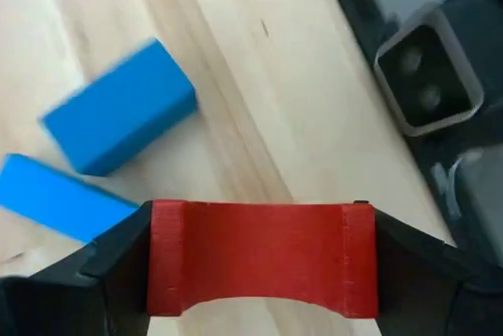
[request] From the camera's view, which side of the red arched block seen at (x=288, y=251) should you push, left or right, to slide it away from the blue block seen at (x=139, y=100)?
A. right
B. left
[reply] B
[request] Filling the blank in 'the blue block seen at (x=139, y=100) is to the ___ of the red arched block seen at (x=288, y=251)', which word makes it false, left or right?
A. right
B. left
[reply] A
